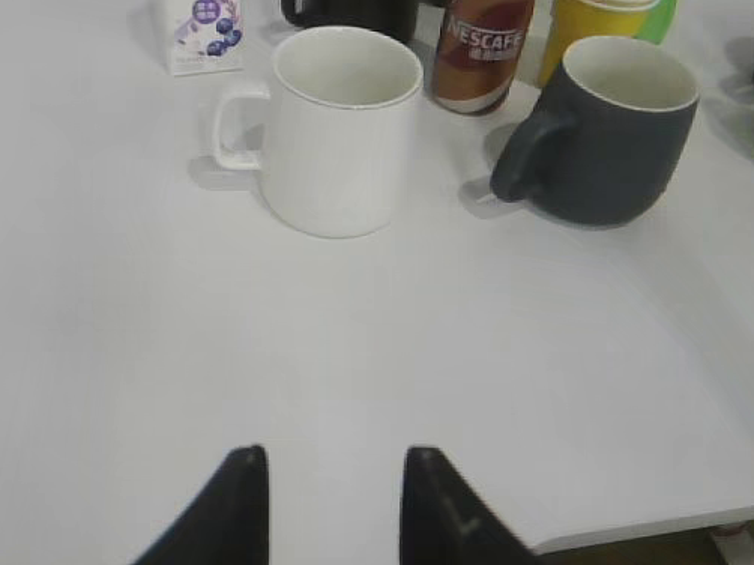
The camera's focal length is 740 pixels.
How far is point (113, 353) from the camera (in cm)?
35.9
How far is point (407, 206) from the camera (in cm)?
44.8
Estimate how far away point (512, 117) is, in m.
0.521
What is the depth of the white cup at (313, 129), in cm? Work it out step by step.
Actual span: about 11.4 cm
Edges: (298, 229), (329, 27)
Apparent span = sqrt((329 - 298)^2 + (229 - 27)^2) = 204 px
Depth = focal length * actual span / apparent span = 740 * 11.4 / 204 = 41.4 cm
